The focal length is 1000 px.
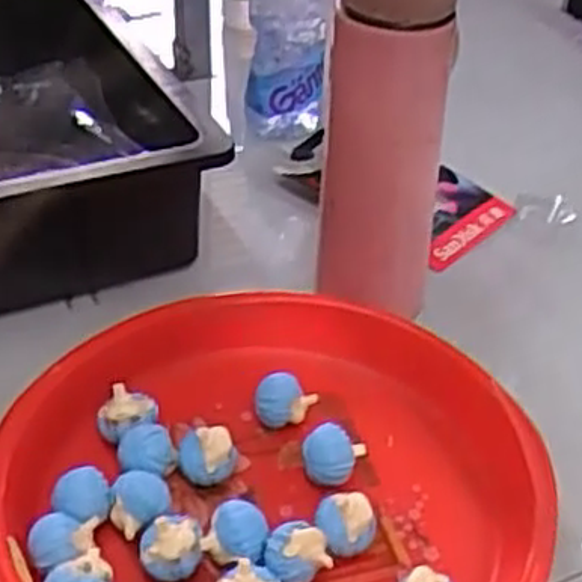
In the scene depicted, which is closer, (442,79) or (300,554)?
(300,554)

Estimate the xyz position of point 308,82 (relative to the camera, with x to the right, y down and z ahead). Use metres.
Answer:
(0.013, -0.159, 0.757)

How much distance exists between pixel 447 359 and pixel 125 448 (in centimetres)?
17.5

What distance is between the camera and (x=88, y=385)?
0.516 meters

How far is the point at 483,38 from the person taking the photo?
943 millimetres

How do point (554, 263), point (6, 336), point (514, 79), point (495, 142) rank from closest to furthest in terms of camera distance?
point (6, 336), point (554, 263), point (495, 142), point (514, 79)

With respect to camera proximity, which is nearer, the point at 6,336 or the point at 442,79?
the point at 442,79

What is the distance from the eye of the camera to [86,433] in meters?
0.510

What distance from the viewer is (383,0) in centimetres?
47.3

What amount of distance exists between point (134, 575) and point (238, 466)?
0.080 m

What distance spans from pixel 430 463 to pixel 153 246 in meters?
0.215

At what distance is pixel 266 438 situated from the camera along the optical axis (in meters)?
0.523

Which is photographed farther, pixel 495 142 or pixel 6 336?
pixel 495 142

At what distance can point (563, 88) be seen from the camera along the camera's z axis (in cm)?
84.3

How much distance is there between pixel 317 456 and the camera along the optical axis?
1.609 ft

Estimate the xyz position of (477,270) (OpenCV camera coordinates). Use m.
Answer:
(0.122, -0.013, 0.650)

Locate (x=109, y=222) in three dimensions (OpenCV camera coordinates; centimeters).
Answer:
(-10.4, -4.0, 58.0)

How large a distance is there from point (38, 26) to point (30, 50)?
0.029 meters

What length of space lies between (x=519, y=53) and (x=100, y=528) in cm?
63.8

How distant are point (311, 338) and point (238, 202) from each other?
10.43 inches

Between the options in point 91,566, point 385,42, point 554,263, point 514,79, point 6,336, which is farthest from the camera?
point 514,79

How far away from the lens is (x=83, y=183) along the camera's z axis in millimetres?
550

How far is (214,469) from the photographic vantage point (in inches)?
19.28
